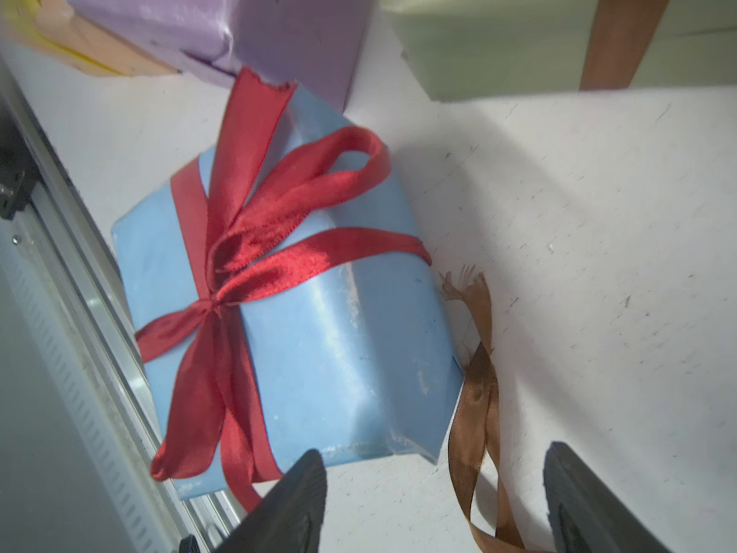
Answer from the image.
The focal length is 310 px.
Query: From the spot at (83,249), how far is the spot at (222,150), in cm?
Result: about 30.4 cm
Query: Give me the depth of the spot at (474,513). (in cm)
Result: about 16.2 cm
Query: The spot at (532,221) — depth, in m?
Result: about 0.156 m
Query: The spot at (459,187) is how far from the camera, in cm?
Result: about 17.3 cm
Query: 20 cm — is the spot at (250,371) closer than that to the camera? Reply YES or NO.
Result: YES
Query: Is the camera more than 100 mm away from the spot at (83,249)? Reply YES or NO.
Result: YES
